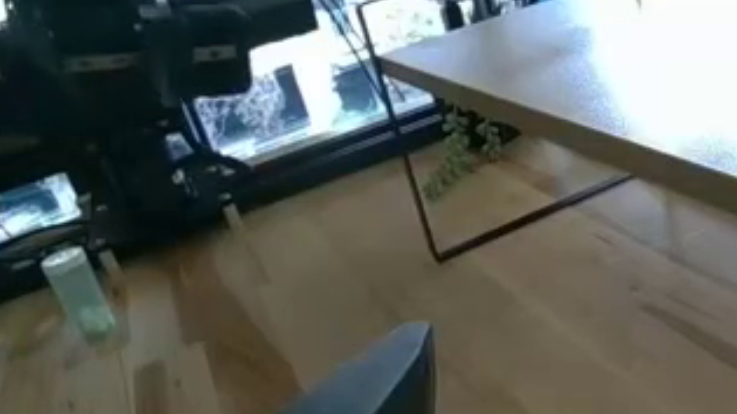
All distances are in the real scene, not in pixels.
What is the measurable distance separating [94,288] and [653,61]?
0.433 metres

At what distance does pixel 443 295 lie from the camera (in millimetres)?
486

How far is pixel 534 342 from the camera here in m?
0.407

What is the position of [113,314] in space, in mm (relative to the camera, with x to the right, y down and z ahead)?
(-184, 81, 617)

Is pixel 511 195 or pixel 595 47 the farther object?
pixel 511 195

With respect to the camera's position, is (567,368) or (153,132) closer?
(567,368)

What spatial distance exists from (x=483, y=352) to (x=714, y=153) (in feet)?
0.755

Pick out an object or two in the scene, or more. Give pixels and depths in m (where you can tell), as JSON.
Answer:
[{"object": "small clear bottle", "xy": [76, 288]}, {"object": "slatted wooden tabletop", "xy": [541, 361], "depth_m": 0.389}]

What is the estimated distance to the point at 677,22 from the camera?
14.18 inches

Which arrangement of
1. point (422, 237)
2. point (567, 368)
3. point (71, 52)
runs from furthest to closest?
point (422, 237), point (71, 52), point (567, 368)

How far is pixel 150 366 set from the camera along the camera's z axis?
51.9cm

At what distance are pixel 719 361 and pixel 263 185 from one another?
0.501 meters

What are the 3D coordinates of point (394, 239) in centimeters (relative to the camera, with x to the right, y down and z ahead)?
(2.2, 2.5, 59.0)

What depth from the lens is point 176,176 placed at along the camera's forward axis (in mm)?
732

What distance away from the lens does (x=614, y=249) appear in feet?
1.542

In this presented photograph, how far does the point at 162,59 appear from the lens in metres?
0.556

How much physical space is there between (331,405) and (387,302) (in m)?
0.422

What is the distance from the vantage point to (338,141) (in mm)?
797
